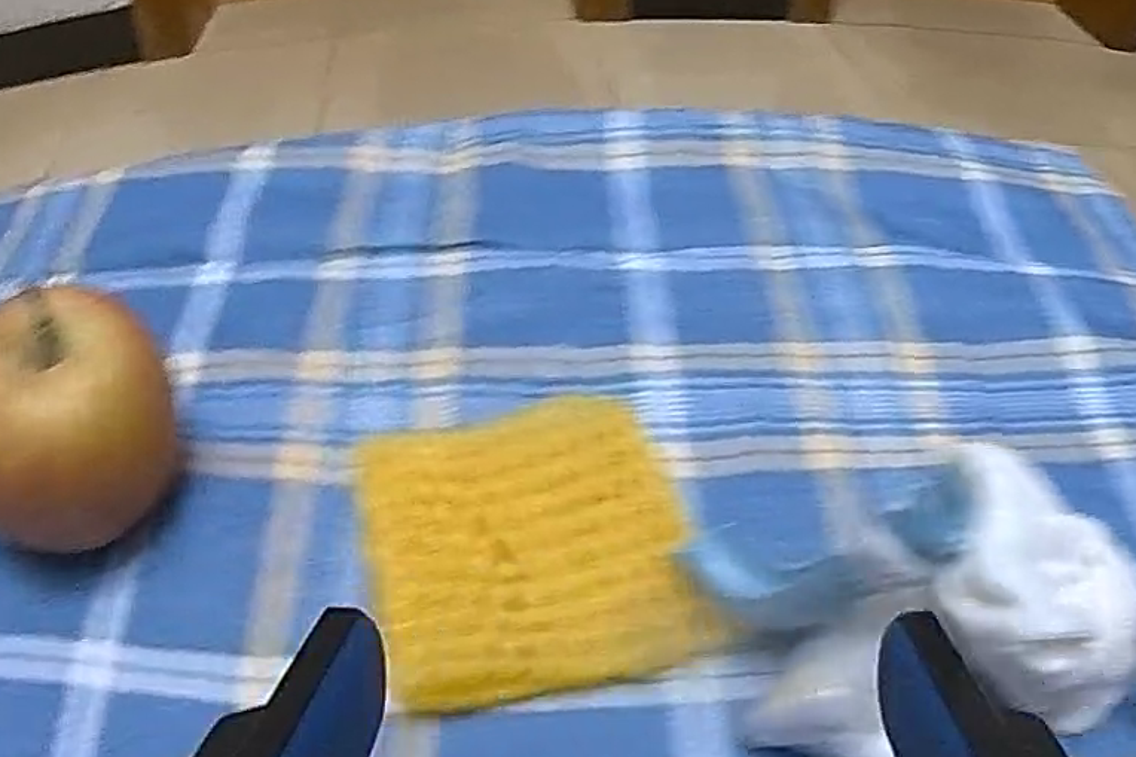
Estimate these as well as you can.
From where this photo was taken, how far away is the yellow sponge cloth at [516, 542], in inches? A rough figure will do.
8 inches
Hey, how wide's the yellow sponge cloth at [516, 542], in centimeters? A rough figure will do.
8 centimeters
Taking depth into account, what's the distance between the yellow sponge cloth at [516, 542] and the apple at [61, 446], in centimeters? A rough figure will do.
11 centimeters
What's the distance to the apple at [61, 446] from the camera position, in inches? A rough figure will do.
7 inches
